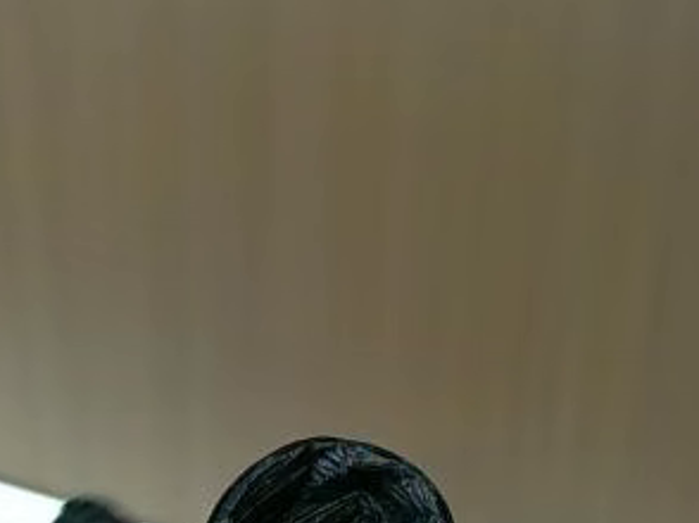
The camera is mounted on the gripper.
Please compute the straight-line distance between the surface at x=374, y=336 and the surface at x=357, y=62. -> Around 0.157m.
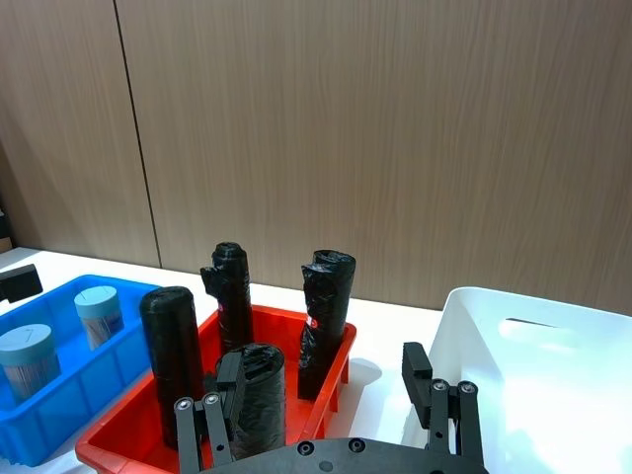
Please compute the straight-line distance between the surface at x=175, y=147 and the surface at x=334, y=245. -> Around 0.314m.
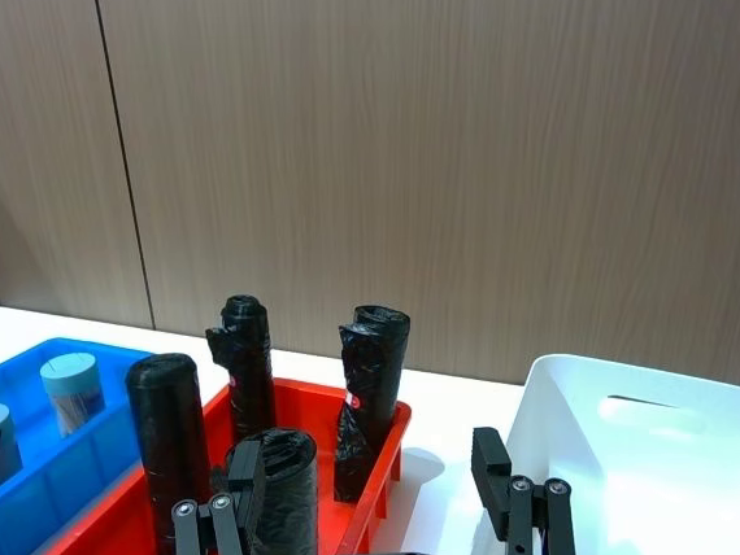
Please compute the straight-line distance between the surface at x=704, y=42 and the surface at x=59, y=114. -> Around 0.729m.
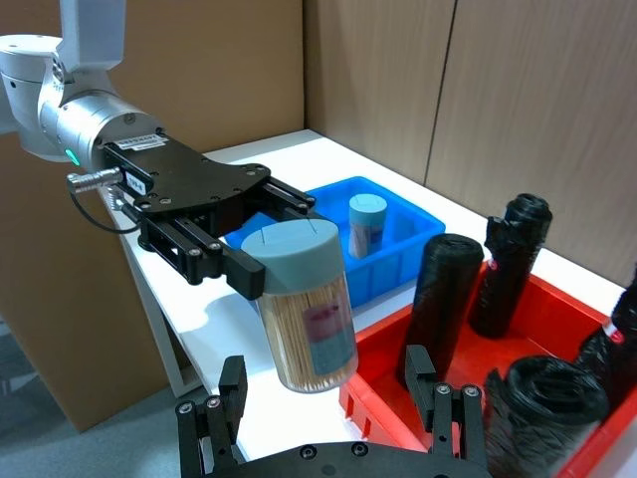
Please compute the straight-line distance between the surface at x=163, y=137 and the surface at x=25, y=220. -> Around 0.584m.
